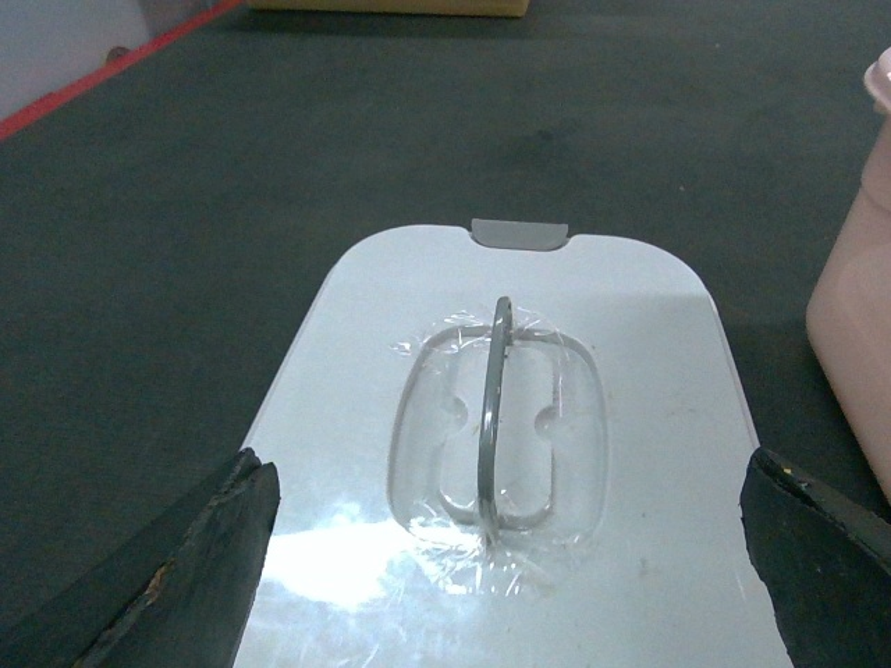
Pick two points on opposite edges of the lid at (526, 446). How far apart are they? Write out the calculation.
Actual size: about 21.6 cm
Opposite edges: (249, 446), (756, 446)
Size in the image = 756 - 249 = 507 px
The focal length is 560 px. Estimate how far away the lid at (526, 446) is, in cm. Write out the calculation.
Depth = focal length * actual size / size in the image = 560 * 21.6 / 507 = 23.9 cm
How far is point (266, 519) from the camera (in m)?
0.099
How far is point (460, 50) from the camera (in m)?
0.782
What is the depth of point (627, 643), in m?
0.183
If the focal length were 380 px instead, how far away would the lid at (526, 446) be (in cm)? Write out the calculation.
Depth = focal length * actual size / size in the image = 380 * 21.6 / 507 = 16.2 cm
